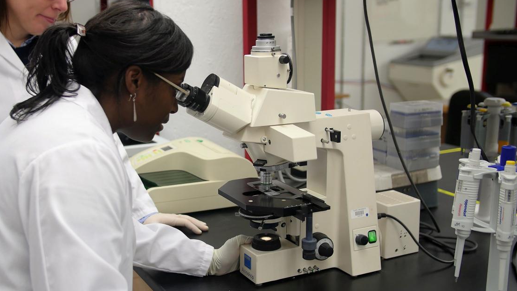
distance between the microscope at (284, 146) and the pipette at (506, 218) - 1.4 feet.
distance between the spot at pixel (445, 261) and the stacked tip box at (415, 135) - 1.3 feet.
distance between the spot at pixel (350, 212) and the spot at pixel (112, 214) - 2.0 feet.
